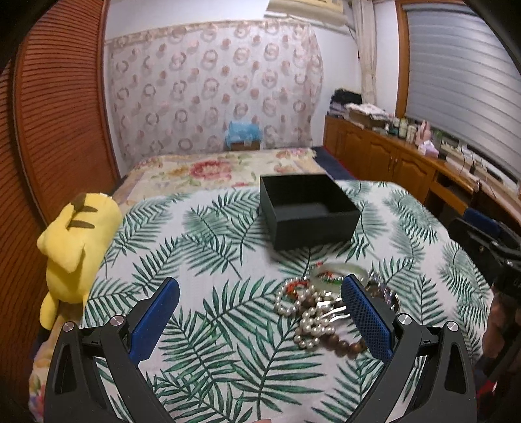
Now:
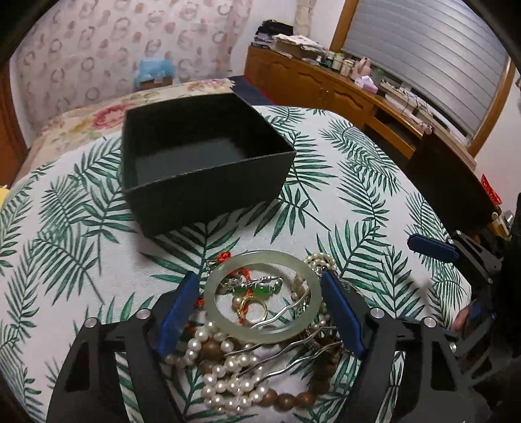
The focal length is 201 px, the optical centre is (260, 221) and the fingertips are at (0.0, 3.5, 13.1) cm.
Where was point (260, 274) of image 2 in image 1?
[338, 276]
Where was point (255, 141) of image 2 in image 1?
[337, 205]
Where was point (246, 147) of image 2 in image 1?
[331, 208]
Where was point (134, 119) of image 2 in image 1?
[266, 185]
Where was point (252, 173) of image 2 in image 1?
[338, 223]
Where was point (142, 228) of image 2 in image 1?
[274, 245]
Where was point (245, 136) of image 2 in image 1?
[331, 201]
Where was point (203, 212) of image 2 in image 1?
[309, 241]
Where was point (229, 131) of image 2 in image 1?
[321, 197]
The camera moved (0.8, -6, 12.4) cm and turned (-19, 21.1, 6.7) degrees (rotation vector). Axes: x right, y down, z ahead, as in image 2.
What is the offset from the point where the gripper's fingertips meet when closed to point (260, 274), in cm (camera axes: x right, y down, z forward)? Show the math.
Match in image 1: (338, 276)
Lens distortion: too large to triangulate
Depth by eye ≈ 14.7 cm
Right of the camera = (x - centre x) · depth / focal length = (260 - 260) · 14.7 / 201 = 0.0 cm
Down from the camera = (y - centre y) · depth / focal length = (274 - 221) · 14.7 / 201 = 3.9 cm
Offset = (right, down, depth) - fingertips = (0.0, 3.9, 14.7) - (0.0, 3.5, 13.1) = (0.0, 0.4, 1.6) cm
Between the fingers? maybe
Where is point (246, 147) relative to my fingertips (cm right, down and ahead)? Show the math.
Match in image 1: (331, 208)
Lens distortion: too large to triangulate
Depth by eye ≈ 21.1 cm
Right of the camera ≈ -1.5 cm
Down from the camera ≈ -8.2 cm
Offset = (right, down, depth) - fingertips = (-1.5, -8.2, 21.1) - (0.0, 3.5, 13.1) = (-1.5, -11.7, 8.0) cm
Between the fingers? no
